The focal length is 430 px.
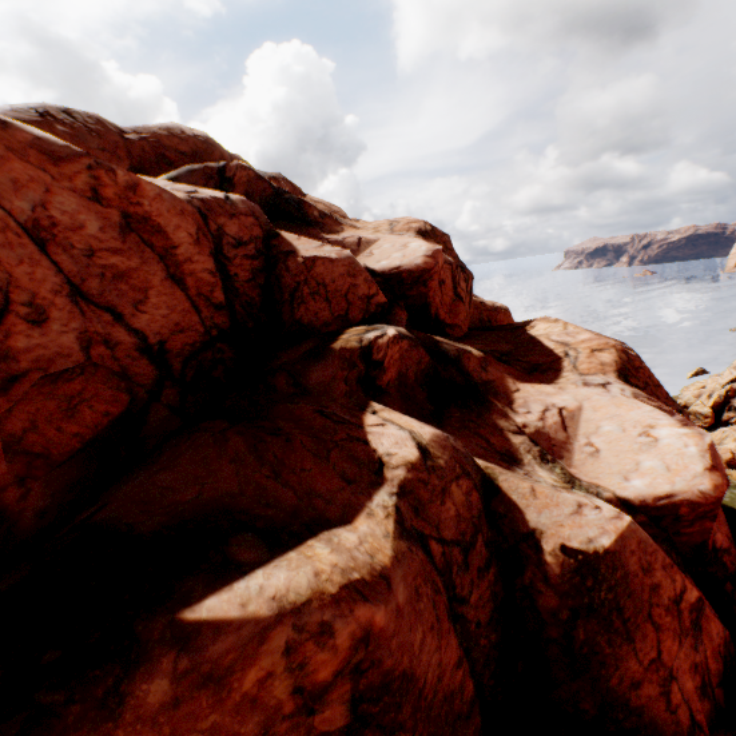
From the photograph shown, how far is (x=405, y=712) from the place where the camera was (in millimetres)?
7824

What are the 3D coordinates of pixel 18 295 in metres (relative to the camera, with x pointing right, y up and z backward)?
(-9.27, 1.93, -11.43)

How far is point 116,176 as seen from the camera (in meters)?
14.9

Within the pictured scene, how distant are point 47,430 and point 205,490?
4.50m

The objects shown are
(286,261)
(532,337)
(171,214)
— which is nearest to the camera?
(171,214)

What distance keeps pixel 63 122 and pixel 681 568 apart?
34.9 metres

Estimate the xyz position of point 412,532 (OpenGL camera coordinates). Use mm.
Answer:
(1051, -3869, -10189)

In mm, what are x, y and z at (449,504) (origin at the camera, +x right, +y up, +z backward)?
(2269, -3763, -11919)

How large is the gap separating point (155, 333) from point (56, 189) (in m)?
5.34

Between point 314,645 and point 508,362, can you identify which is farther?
point 508,362

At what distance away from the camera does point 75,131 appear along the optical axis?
22.8 meters

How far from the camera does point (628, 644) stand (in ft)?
37.4

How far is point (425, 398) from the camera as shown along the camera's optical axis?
1744 cm

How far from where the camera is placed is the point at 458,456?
43.0ft

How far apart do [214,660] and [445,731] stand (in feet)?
19.7

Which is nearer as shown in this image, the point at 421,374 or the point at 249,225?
the point at 421,374

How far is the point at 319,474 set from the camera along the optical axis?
11.2 metres

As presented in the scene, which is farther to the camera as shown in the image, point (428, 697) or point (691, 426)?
point (691, 426)

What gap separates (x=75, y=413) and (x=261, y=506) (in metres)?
6.00

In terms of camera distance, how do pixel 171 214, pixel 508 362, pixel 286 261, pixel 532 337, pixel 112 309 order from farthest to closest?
pixel 532 337
pixel 508 362
pixel 286 261
pixel 171 214
pixel 112 309

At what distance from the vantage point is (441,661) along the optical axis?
914cm

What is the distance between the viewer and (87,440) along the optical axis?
11.7 metres

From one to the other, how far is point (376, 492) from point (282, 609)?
445 cm
